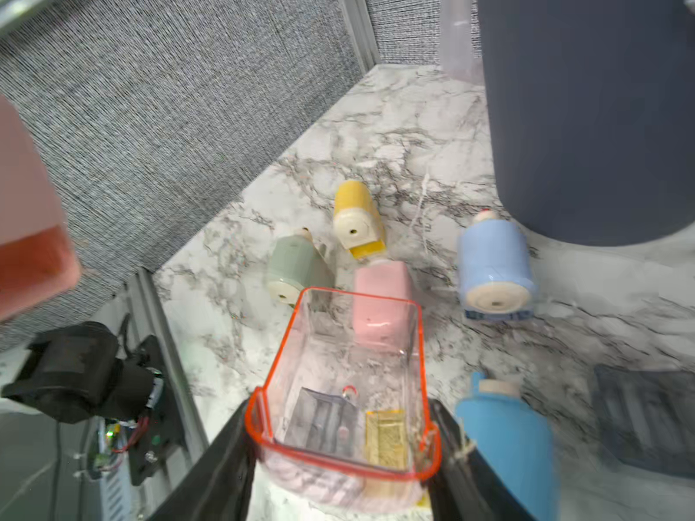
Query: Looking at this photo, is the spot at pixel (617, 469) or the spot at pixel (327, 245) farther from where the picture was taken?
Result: It's the spot at pixel (327, 245).
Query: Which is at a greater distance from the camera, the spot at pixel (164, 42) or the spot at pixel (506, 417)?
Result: Probably the spot at pixel (164, 42).
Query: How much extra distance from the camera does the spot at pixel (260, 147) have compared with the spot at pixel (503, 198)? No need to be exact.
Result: Just about 0.37 m.
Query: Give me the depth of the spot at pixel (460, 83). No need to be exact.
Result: It's roughly 0.56 m from the lens.
